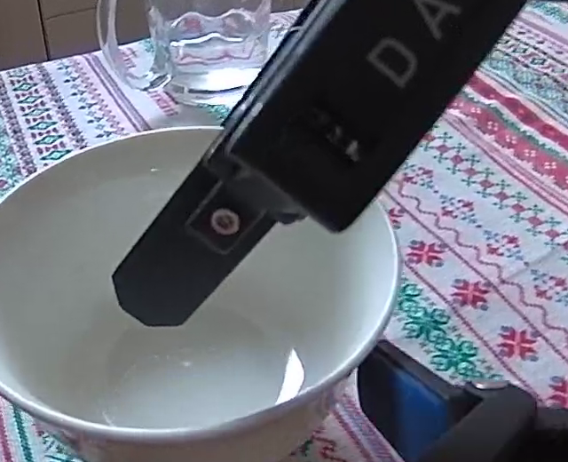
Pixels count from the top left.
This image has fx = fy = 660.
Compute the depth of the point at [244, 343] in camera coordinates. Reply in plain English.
About 18.2 cm.

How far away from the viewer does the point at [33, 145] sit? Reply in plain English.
That's 32.7 cm.

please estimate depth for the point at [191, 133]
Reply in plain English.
Roughly 18.5 cm from the viewpoint.

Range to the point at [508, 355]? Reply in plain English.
Somewhere near 21.9 cm.

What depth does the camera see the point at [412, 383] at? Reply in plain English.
The point at [412, 383] sits about 12.1 cm away.

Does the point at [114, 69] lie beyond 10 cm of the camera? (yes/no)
Yes

